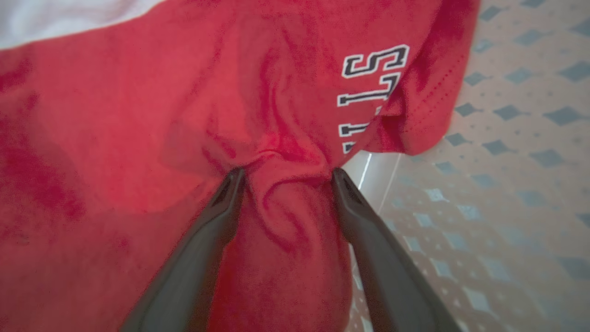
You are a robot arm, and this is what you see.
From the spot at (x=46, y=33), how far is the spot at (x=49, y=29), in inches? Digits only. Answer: 0.1
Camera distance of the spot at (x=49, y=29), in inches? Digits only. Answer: 3.6
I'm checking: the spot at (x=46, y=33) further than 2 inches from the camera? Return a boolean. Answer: True
